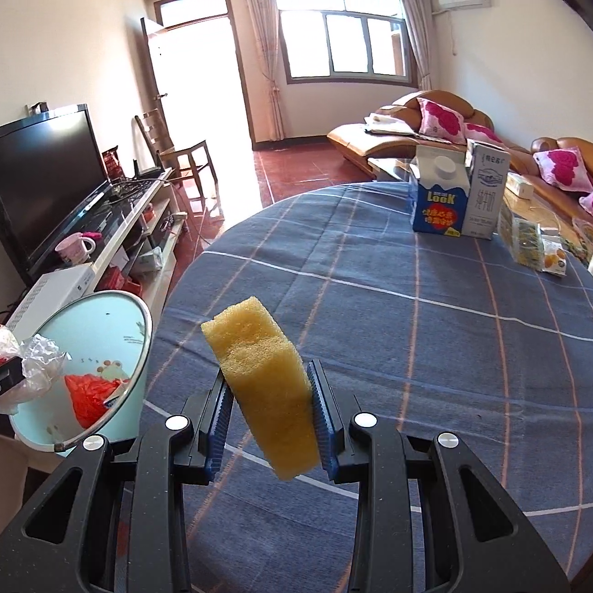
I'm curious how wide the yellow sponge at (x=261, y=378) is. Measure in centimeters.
2.8 cm

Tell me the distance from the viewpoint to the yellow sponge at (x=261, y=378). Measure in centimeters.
9.8 cm

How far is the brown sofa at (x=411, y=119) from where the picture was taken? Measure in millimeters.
1889 mm

